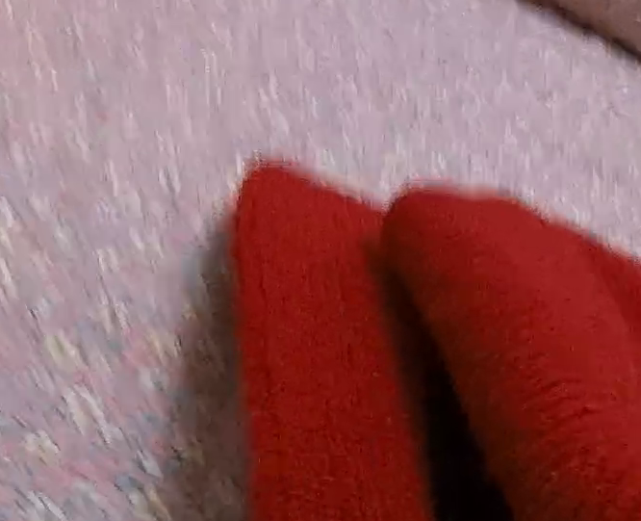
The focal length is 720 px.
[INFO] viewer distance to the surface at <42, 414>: 7.5 inches.
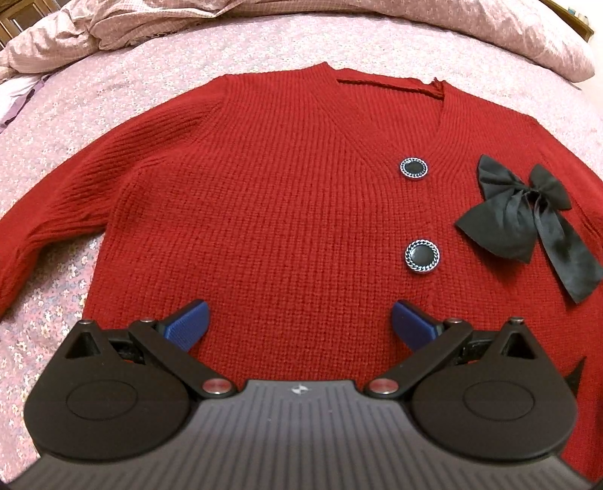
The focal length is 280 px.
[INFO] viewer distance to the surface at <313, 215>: 7.0 inches.
